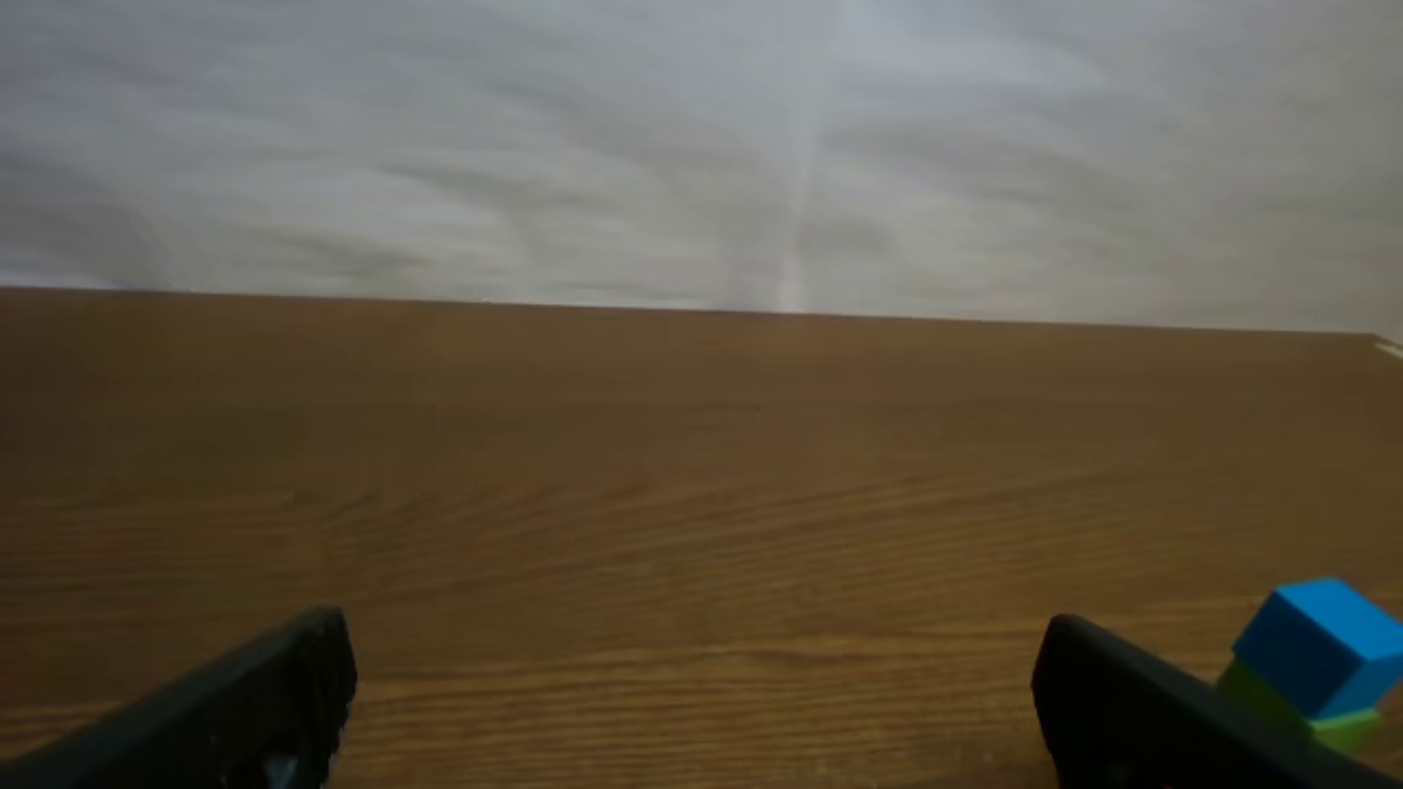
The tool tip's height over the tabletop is 18 cm.
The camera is 26 cm above the tabletop.
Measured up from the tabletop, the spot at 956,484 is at 0 cm.
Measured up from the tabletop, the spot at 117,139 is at 11 cm.
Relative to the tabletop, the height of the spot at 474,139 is 13 cm.
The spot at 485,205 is 8 cm above the tabletop.
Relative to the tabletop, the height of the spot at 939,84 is 21 cm.
